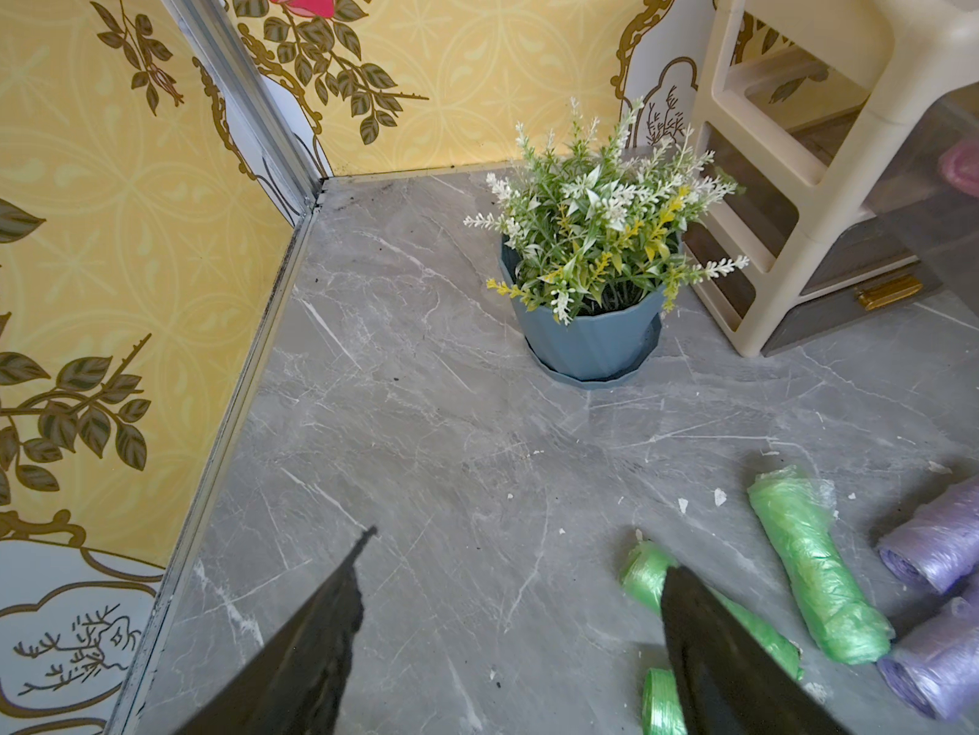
What's the approach-axis offset to the green rolls located at (814,560) from the fingertips? -> Moving straight along its axis, the tool tip reaches the level of the green rolls located at (814,560) after 12.2 cm.
Q: lateral offset of the green rolls located at (814,560) from the end effector's fingertips. -> Laterally, the green rolls located at (814,560) lies away from the gripper tips by 20.5 cm to the right.
